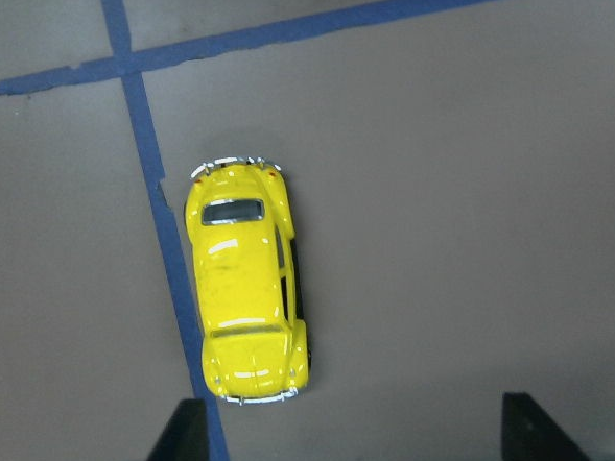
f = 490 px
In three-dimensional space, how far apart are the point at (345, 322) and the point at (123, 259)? approx. 112 mm
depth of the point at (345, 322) approx. 237 mm
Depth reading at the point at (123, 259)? approx. 238 mm
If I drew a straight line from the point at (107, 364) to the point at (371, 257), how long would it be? approx. 141 mm
